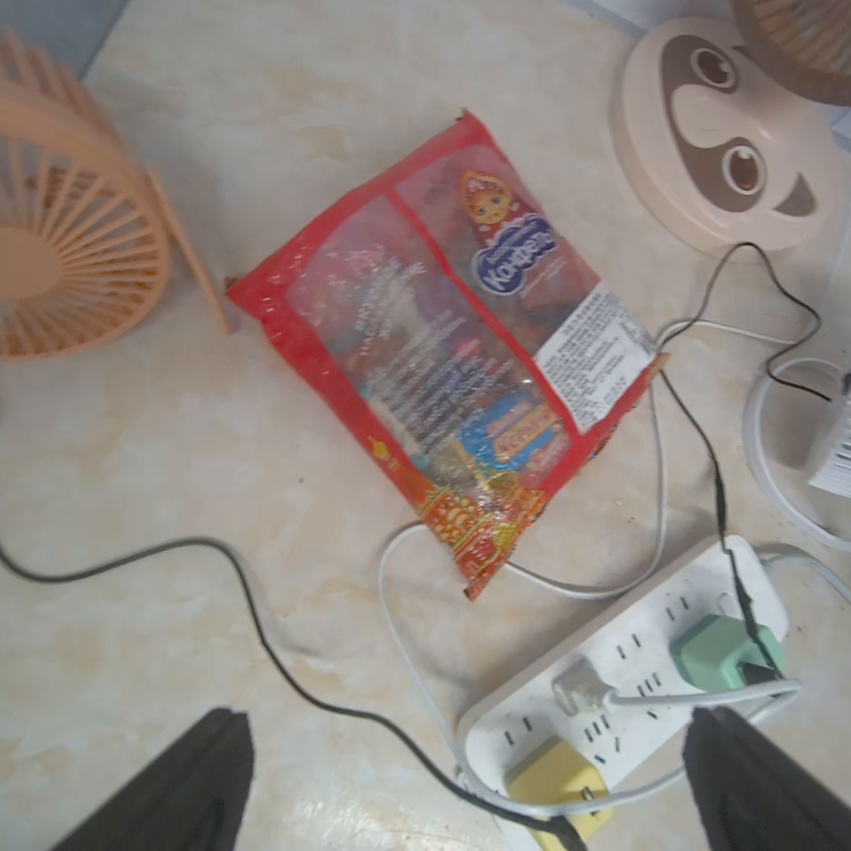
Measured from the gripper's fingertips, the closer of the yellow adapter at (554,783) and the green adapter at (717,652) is the yellow adapter.
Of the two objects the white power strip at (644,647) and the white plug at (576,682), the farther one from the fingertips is the white power strip.
